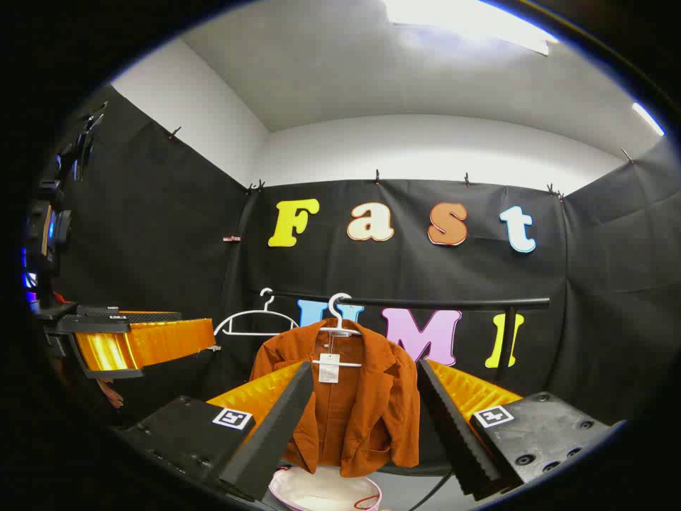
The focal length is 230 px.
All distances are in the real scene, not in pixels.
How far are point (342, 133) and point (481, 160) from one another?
1300mm

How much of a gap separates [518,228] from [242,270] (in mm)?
1480

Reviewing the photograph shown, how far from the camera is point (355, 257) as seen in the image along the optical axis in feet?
3.406

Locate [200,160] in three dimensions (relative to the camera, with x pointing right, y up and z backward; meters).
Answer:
(-0.778, 0.587, -0.954)

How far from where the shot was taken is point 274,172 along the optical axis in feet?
6.281

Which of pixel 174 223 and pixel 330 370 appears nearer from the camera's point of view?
pixel 330 370

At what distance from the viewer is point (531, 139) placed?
1344mm

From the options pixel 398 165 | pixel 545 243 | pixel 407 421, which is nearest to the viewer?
pixel 407 421

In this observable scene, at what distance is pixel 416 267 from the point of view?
94.9cm

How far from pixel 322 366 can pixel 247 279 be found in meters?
0.819

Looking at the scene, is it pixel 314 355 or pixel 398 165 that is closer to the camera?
pixel 314 355

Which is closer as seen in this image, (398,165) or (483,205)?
(483,205)

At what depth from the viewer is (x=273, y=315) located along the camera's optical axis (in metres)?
1.080

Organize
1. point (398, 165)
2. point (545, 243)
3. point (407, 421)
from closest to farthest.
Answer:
1. point (407, 421)
2. point (545, 243)
3. point (398, 165)

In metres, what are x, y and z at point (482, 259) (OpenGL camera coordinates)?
(0.639, -0.017, -0.876)

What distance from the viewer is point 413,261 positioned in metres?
0.962

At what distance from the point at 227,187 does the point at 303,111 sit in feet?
5.069

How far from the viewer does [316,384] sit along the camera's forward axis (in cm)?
46.4

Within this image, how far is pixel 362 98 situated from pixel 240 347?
8.280ft

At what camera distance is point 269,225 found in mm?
1228

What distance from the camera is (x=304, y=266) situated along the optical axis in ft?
3.552

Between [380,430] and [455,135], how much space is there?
7.466 feet

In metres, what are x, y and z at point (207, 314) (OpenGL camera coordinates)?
(-0.708, -0.338, -1.005)
